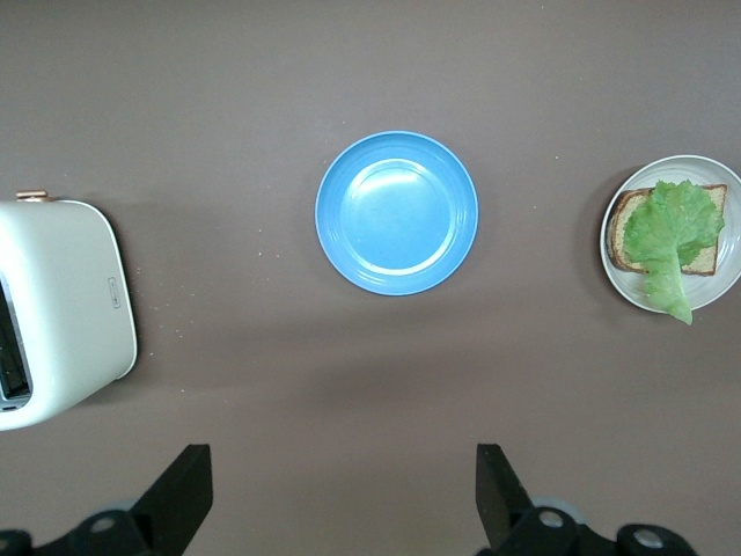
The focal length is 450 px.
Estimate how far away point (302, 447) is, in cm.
61.5
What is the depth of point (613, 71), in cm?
54.8
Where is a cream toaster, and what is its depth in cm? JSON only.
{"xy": [57, 308], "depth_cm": 43.8}
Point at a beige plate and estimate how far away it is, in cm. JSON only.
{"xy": [628, 286], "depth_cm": 57.9}
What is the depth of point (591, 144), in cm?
56.1
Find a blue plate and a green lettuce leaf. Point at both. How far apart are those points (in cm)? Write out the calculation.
Blue plate: pixel (396, 213), depth ≈ 56.4 cm
Green lettuce leaf: pixel (668, 233), depth ≈ 52.8 cm
Difference across the image ≈ 32.3 cm
Depth difference = 56.4 − 52.8 = 3.6 cm
Straight-line distance = √(difference across the image² + depth difference²) = √(32.3² + 3.6²) = 32.5 cm
